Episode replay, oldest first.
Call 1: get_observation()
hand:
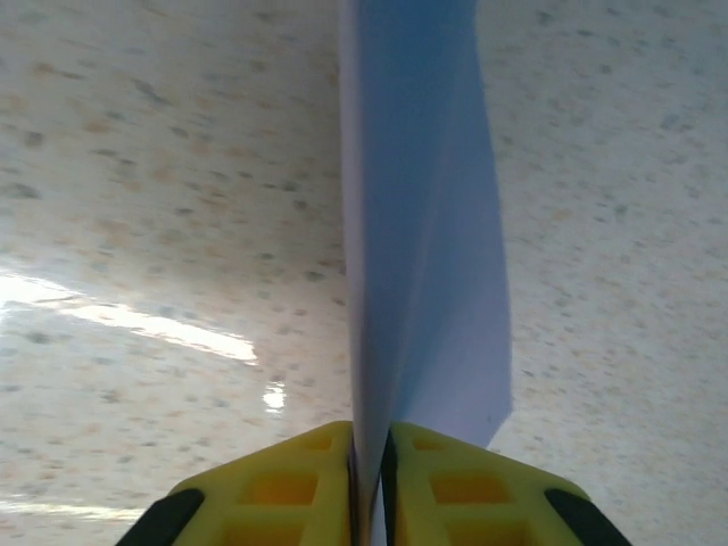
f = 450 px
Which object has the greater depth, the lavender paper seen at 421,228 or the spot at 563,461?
The spot at 563,461
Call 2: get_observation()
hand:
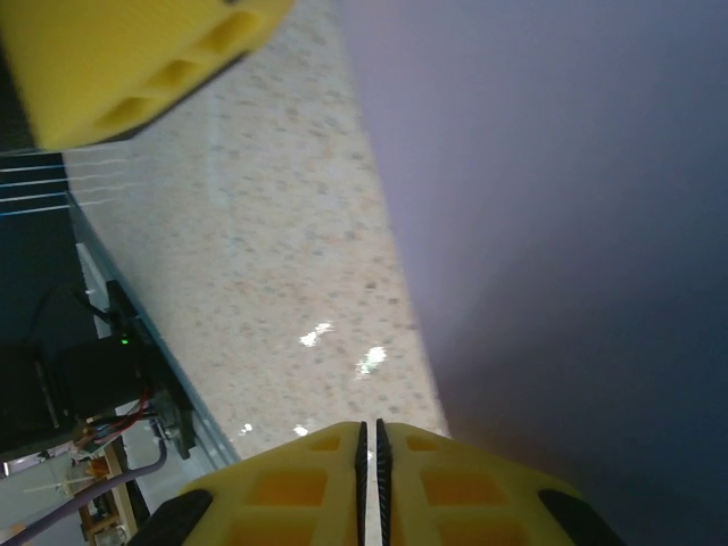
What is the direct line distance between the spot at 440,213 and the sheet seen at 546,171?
Approx. 0.027 metres
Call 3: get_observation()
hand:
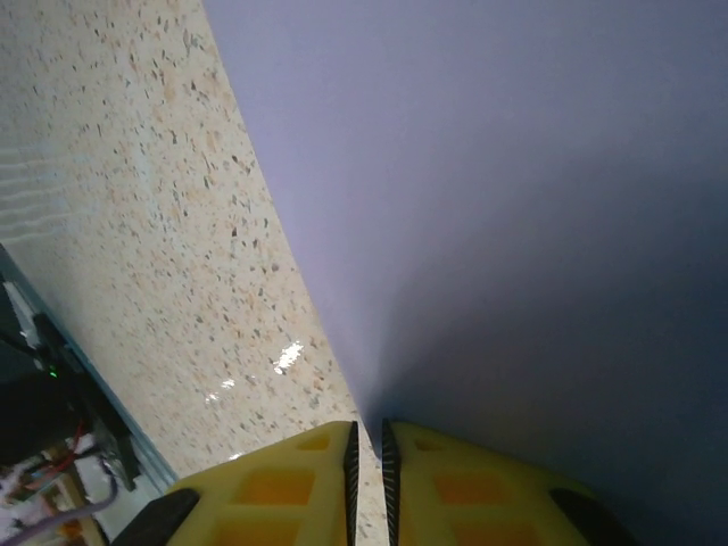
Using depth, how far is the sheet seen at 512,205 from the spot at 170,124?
Approx. 0.097 metres
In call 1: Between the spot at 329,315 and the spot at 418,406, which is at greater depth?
The spot at 418,406
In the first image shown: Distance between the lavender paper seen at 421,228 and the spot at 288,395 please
Approx. 0.067 metres
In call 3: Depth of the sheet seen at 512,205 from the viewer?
Approx. 0.062 metres
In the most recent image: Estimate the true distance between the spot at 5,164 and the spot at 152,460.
Approx. 0.232 metres
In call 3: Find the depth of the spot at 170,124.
Approx. 0.118 metres
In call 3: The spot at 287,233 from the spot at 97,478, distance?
Approx. 0.456 metres
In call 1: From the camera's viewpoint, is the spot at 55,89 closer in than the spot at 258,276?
Yes
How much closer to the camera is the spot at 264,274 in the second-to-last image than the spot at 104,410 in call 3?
0.145 metres
